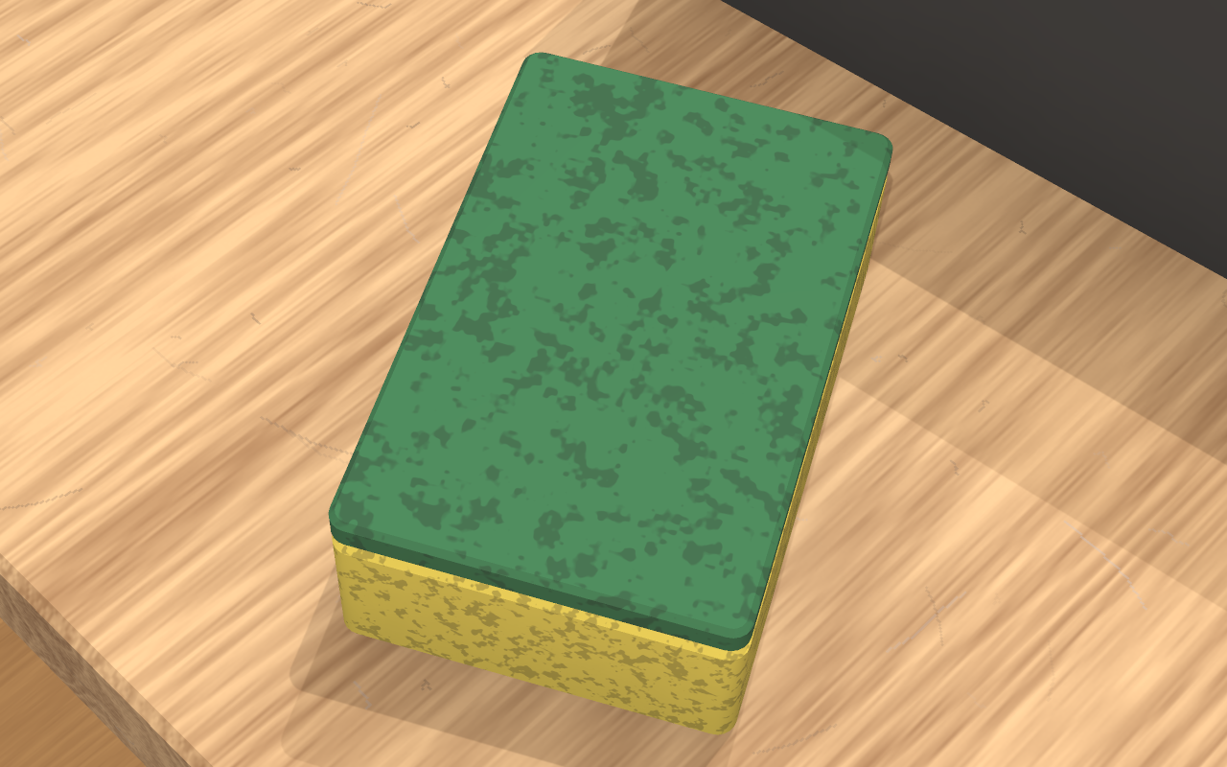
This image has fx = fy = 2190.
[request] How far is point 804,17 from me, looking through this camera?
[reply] around 42.0 centimeters
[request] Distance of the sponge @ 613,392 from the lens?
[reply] around 33.6 centimeters
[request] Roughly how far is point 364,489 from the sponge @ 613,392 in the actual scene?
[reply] around 4.1 centimeters
